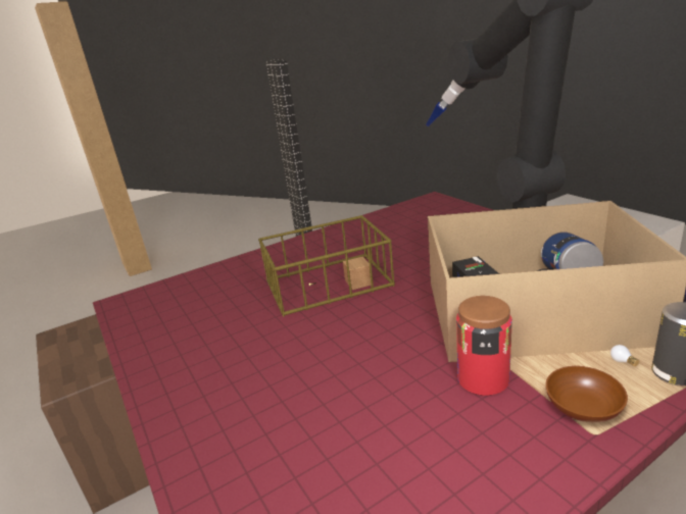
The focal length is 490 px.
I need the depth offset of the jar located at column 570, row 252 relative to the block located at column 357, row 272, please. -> -0.233 m
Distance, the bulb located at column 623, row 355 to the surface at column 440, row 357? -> 0.309 m
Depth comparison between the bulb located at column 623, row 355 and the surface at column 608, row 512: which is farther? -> the surface at column 608, row 512
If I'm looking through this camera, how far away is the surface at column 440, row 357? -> 0.903 m
